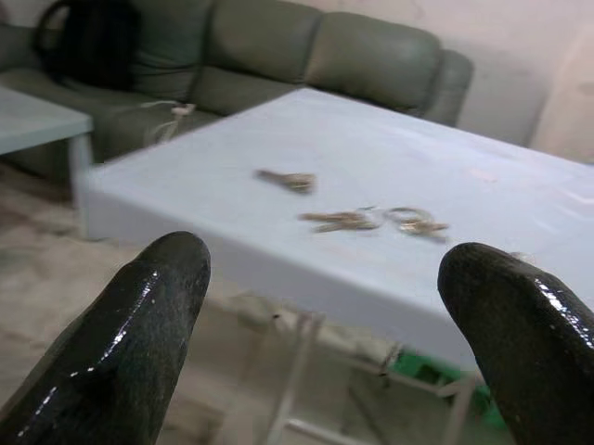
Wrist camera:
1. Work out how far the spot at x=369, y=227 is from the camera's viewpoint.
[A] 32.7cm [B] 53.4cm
A
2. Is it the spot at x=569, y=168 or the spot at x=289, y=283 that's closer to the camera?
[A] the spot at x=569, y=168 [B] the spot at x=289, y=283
B
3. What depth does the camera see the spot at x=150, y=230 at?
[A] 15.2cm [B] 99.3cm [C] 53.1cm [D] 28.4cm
D
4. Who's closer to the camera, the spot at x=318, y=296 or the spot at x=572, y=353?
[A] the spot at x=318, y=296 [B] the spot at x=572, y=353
B
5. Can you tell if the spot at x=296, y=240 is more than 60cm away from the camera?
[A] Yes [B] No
B
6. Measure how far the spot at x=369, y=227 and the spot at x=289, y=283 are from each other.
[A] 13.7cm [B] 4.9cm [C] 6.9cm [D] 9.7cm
D
